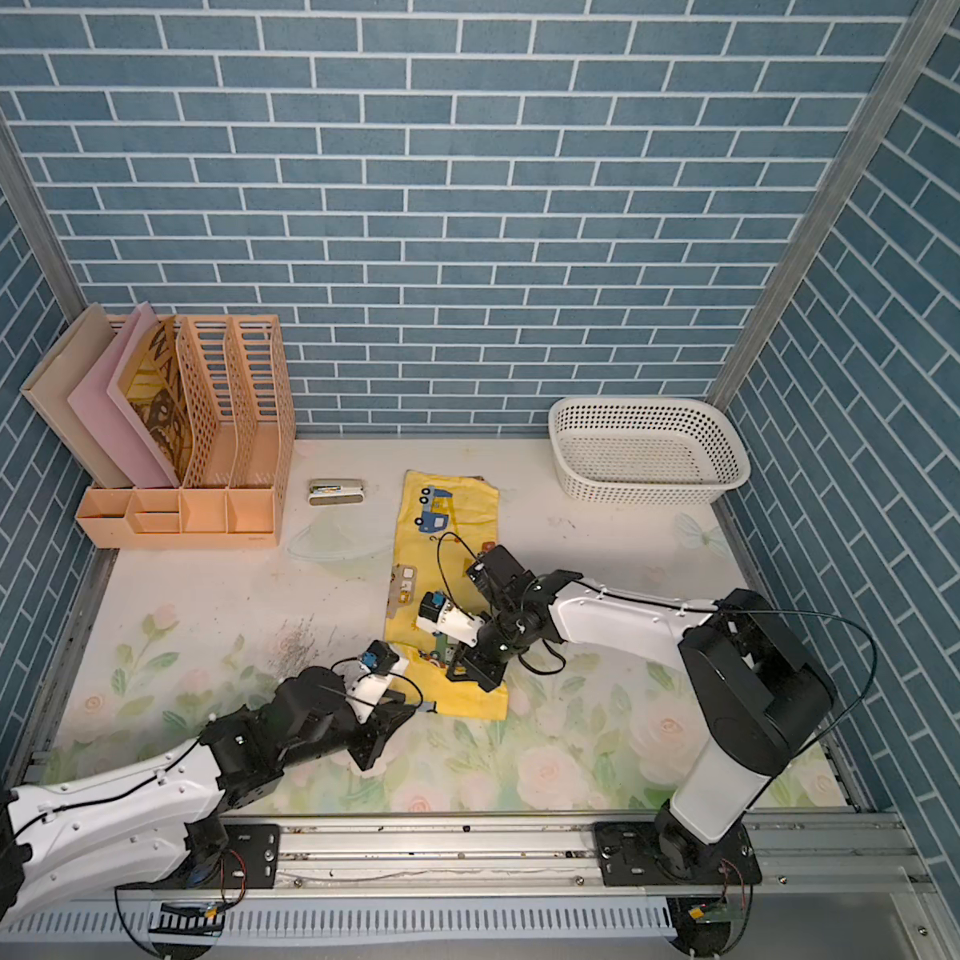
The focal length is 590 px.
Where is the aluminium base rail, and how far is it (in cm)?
(816, 854), 77.2 cm
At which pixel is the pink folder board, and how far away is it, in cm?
(92, 401), 90.5 cm
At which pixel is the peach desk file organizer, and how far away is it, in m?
(233, 491), 1.029 m
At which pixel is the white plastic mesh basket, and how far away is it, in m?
(606, 449), 1.212 m
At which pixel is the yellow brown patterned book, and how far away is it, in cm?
(158, 384), 102.0 cm
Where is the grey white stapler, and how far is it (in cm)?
(319, 492), 111.2 cm
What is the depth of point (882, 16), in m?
0.73
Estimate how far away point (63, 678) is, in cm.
92.8
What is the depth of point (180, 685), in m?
0.90
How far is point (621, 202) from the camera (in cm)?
90.2
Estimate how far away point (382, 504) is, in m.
1.12
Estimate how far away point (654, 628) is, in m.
0.54
